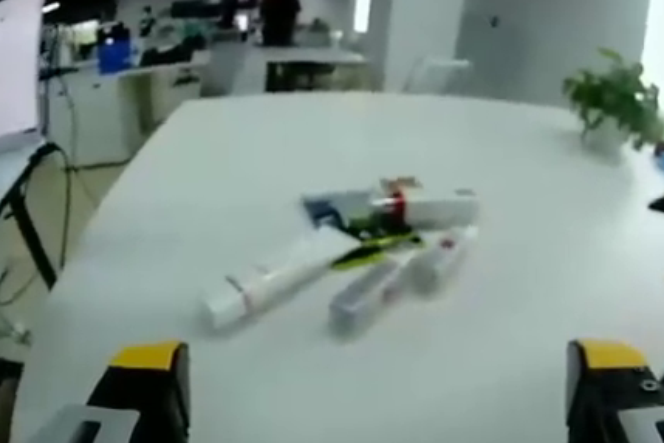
After a quarter turn to the left, which edge would the potted plant be closer to, the top or bottom?
=> Top.
Rotate the picture 90 degrees clockwise. Does the white tube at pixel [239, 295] end up above or below the potted plant?
=> Above.
Scanning the photo from top to bottom, do you reach the potted plant after the white tube?
=> No.
To stretch a string straight from the camera to one object, which needs the longer string, the white tube or the potted plant?
=> The potted plant.
